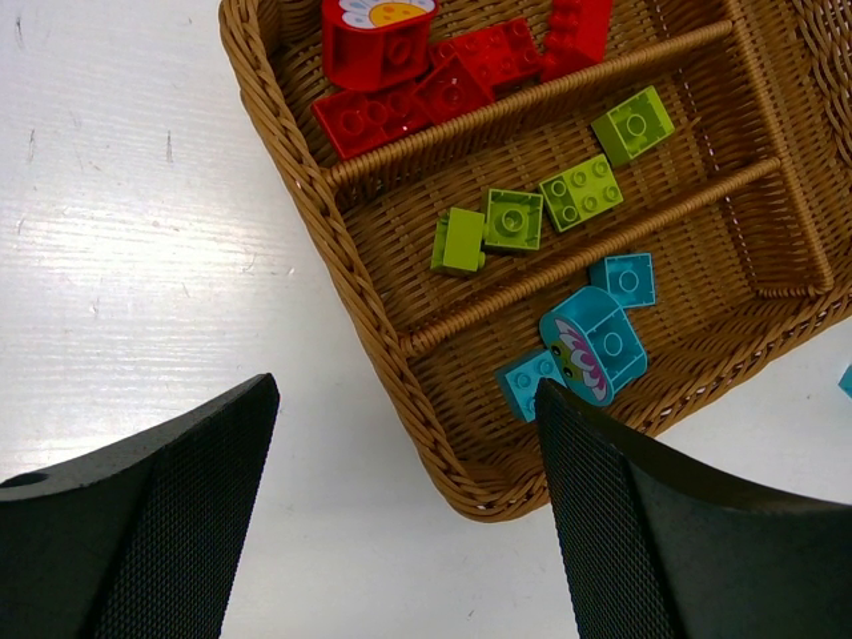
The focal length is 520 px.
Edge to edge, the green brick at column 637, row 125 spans 1.7 inches.
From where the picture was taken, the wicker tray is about 13.5 inches away.
